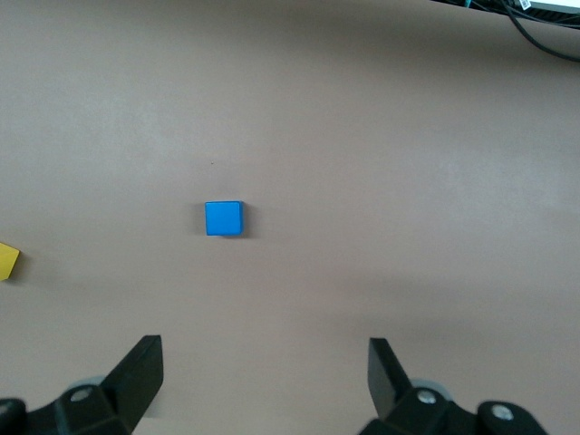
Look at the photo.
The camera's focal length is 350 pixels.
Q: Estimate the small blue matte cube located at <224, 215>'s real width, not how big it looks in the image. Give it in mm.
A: The small blue matte cube located at <224, 215>: about 52mm.
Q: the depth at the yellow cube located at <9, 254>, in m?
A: Roughly 0.532m from the viewpoint.
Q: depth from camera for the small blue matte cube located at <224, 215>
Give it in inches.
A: About 20.0in from the camera.
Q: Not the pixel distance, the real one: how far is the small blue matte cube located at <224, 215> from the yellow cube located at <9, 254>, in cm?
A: Around 34.1cm, point to point.
